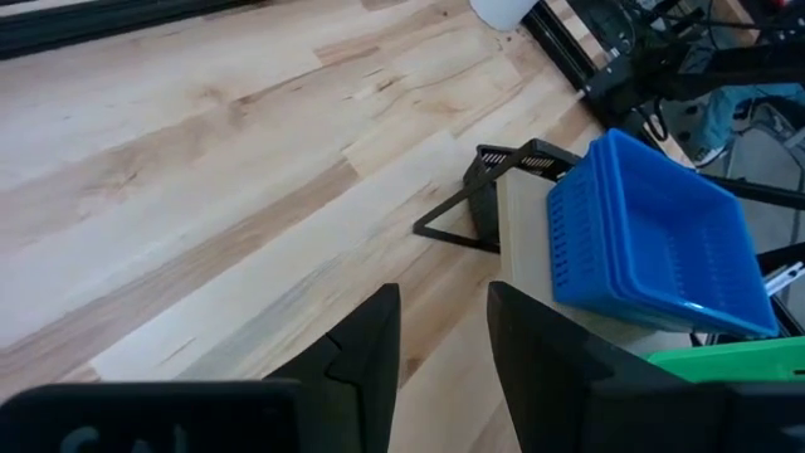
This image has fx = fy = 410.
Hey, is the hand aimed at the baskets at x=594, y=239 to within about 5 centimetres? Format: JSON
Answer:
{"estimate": false}
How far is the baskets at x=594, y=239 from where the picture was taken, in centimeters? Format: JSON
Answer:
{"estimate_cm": 26}
